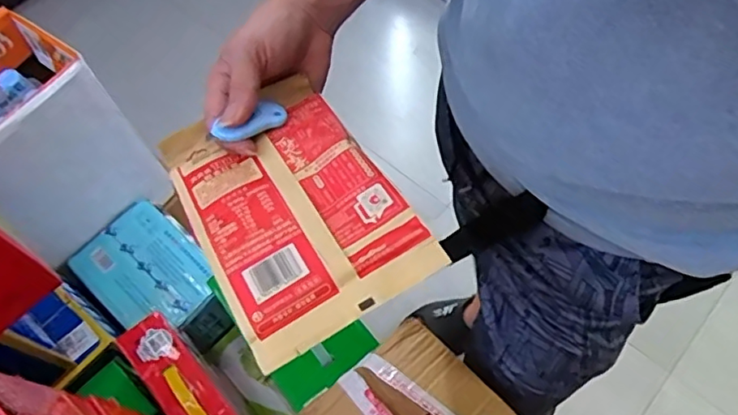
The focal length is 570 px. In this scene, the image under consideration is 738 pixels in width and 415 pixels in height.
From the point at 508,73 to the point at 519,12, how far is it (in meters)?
0.051

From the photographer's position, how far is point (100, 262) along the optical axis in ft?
3.350

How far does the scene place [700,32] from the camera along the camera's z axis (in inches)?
8.50

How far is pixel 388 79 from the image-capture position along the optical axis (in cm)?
184.7

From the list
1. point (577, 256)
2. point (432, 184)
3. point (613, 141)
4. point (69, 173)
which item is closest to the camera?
point (613, 141)

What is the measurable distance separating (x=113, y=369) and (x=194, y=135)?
59.8cm

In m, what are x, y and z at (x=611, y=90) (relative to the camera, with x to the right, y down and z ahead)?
(0.115, -0.056, 0.272)

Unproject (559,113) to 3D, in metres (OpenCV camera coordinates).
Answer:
(0.109, -0.053, 0.326)

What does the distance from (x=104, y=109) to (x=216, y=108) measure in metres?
0.589

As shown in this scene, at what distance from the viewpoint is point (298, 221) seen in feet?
1.207

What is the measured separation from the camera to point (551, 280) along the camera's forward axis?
523mm

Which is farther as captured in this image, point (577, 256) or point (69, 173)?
point (69, 173)

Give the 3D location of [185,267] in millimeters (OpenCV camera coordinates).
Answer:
(-322, 106, 1002)

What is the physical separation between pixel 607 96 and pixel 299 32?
9.40 inches

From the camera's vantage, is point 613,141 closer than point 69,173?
Yes

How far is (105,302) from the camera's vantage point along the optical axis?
97.5cm

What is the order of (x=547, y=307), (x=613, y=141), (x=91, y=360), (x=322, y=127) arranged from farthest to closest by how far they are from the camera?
1. (x=91, y=360)
2. (x=547, y=307)
3. (x=322, y=127)
4. (x=613, y=141)

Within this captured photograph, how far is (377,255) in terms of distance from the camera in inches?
13.74

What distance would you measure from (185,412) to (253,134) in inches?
20.57

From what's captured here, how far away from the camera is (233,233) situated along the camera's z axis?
37.1 centimetres

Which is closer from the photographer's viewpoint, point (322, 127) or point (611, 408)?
point (322, 127)

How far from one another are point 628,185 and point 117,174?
3.051 feet

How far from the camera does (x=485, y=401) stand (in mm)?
610
